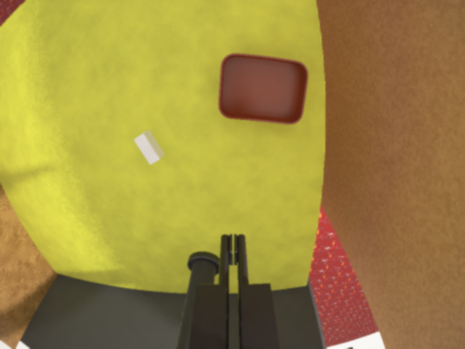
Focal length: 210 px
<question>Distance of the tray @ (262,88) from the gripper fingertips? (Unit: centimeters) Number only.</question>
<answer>26.7</answer>
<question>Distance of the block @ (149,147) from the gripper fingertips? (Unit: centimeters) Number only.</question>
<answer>27.4</answer>
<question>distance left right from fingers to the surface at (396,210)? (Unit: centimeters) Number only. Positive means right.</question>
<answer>+37.5</answer>
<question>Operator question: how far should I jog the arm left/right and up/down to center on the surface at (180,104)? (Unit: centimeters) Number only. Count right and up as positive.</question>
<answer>(-9.0, +5.9)</answer>
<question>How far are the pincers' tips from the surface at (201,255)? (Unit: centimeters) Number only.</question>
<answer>38.6</answer>
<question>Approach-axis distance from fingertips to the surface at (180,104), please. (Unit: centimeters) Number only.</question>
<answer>25.6</answer>
